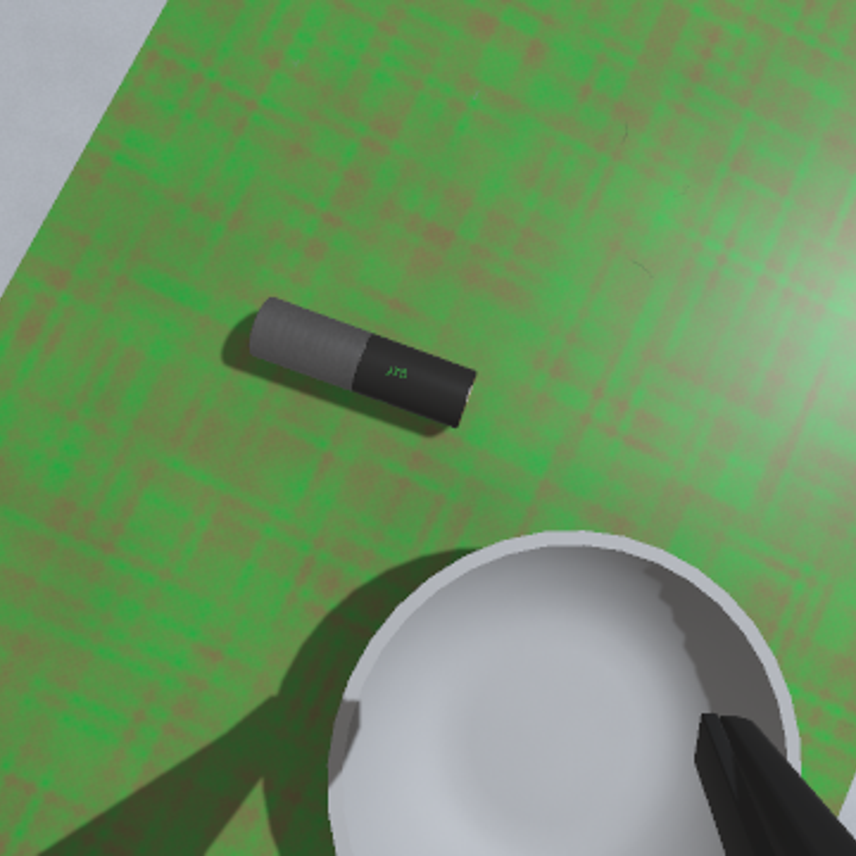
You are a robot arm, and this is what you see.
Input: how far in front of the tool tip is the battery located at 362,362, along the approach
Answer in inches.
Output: The battery located at 362,362 is 3.4 in ahead.
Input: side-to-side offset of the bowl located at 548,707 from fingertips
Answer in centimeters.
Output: For the bowl located at 548,707: 3.6 cm to the right.
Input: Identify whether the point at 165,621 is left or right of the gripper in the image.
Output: Left for the point at 165,621.
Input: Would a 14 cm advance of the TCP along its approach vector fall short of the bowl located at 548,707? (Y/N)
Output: N
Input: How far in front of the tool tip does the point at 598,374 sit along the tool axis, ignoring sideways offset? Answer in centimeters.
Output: Roughly 10.4 cm.
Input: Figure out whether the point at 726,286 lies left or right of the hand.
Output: Pretty sure it's right.
